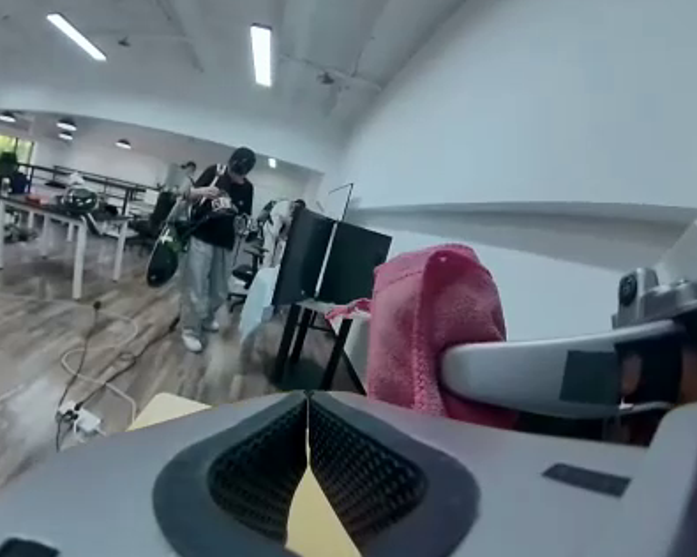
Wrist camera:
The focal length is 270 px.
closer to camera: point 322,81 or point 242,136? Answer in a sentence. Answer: Of the two, point 322,81 and point 242,136, the one nearest the camera is point 322,81.
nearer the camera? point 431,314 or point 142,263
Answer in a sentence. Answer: Looking at point 431,314 and point 142,263, the camera sits closer to point 431,314.
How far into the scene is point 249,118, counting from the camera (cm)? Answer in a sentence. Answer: Measured from the camera, point 249,118 is 370 cm away.
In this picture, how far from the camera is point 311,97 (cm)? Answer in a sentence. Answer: From where the picture was taken, point 311,97 is about 362 cm away.
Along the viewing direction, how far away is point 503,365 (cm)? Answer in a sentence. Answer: From the lens, point 503,365 is about 10 cm away.
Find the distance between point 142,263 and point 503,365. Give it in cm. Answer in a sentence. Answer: In the real scene, point 142,263 and point 503,365 are separated by 407 cm, point to point.
